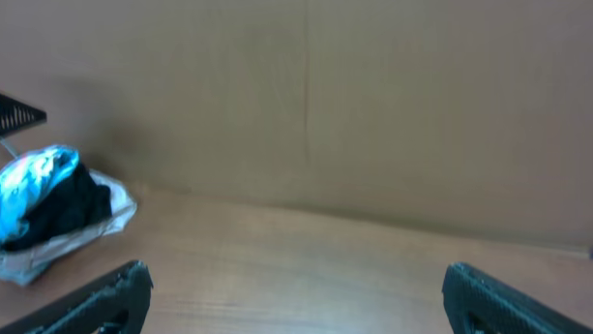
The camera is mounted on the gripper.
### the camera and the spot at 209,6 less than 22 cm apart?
No.

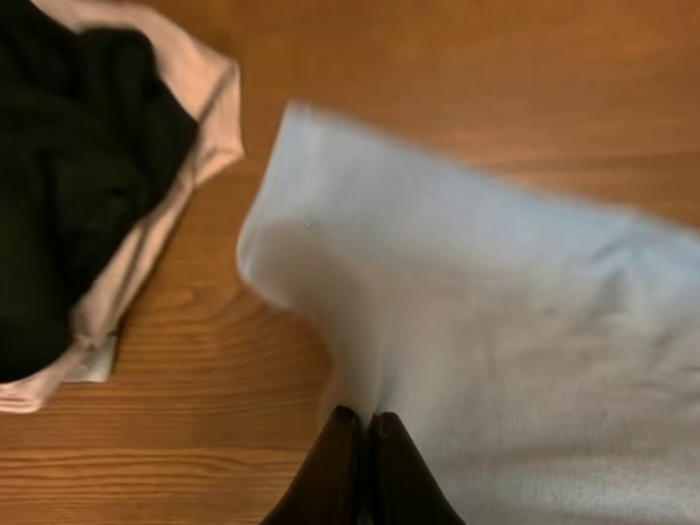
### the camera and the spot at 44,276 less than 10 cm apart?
No.

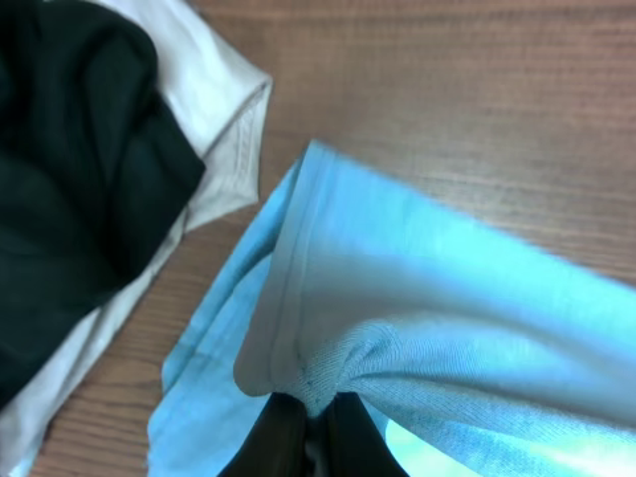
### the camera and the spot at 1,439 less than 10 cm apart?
No.

